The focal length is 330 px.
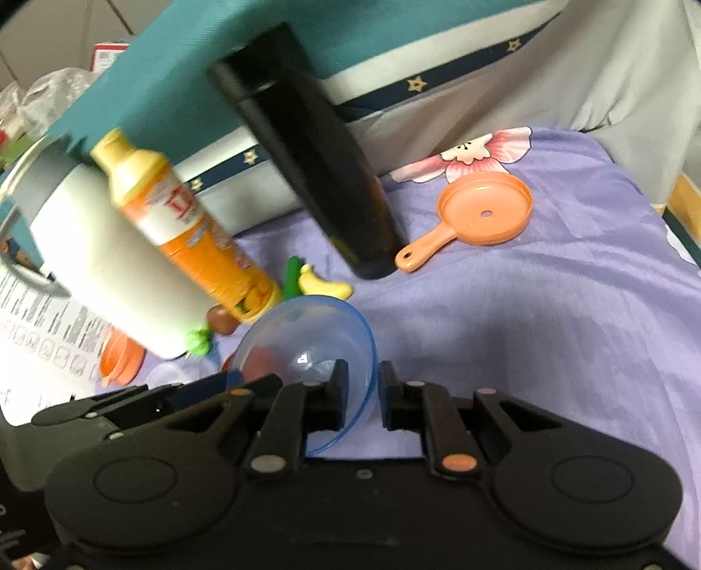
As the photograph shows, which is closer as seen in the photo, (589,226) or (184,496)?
(184,496)

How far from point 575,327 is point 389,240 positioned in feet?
0.563

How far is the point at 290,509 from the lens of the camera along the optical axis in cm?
4.4

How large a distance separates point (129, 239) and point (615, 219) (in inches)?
19.11

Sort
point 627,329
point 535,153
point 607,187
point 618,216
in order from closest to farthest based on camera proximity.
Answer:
point 627,329 < point 618,216 < point 607,187 < point 535,153

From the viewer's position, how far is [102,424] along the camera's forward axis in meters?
0.119

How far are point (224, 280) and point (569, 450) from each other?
0.932ft

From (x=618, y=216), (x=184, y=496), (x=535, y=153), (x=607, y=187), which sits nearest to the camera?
(x=184, y=496)

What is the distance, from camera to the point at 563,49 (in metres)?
0.213

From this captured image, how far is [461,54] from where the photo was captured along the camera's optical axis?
0.200m

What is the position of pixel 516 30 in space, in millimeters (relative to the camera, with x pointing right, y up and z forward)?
(122, 204, 173)

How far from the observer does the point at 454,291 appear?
26.1cm

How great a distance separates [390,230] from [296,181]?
0.305 ft

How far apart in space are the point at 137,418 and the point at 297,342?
11.0 cm

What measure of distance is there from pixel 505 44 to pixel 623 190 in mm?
187

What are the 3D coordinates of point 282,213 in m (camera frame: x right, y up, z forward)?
(-0.100, 0.095, 0.392)

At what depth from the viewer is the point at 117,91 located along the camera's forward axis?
204 millimetres

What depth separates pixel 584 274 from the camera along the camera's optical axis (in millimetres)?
216

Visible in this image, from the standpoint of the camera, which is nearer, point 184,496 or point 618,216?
point 184,496

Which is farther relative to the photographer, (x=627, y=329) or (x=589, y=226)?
(x=589, y=226)

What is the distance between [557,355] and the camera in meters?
0.197

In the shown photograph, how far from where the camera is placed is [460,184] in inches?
12.38

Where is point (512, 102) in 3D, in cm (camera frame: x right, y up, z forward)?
(16.1, 20.0, 28.0)
